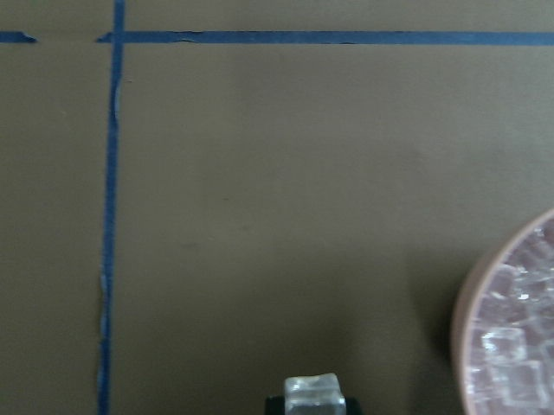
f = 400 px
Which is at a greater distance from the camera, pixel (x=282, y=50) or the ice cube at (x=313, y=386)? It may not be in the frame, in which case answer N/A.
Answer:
pixel (x=282, y=50)
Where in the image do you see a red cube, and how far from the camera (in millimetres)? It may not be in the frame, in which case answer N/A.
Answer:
N/A
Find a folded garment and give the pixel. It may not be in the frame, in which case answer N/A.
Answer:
N/A
